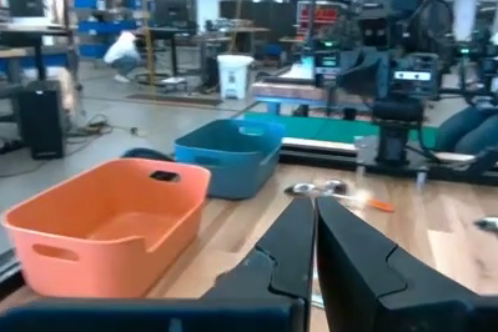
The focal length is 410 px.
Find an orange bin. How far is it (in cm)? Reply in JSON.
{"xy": [105, 229], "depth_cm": 50.2}
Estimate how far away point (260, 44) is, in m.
5.070
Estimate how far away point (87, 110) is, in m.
4.462
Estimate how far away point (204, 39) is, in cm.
507.9
